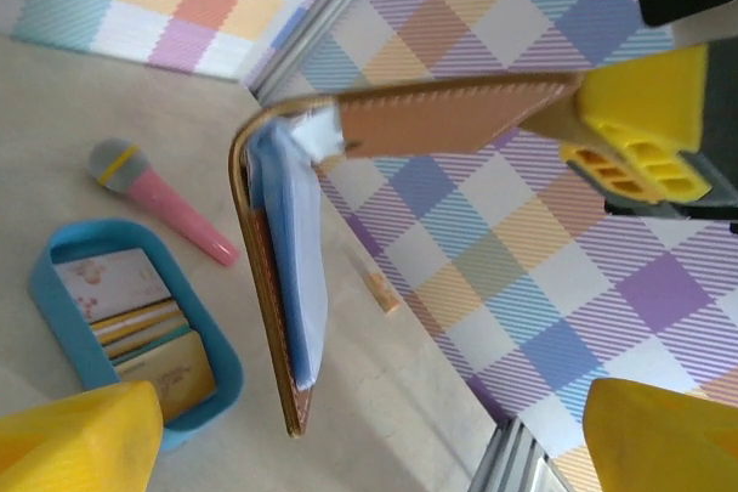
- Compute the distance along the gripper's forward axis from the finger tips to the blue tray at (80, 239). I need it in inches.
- about 11.1 in
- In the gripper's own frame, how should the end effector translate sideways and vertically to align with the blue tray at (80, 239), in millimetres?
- 238 mm left and 110 mm down
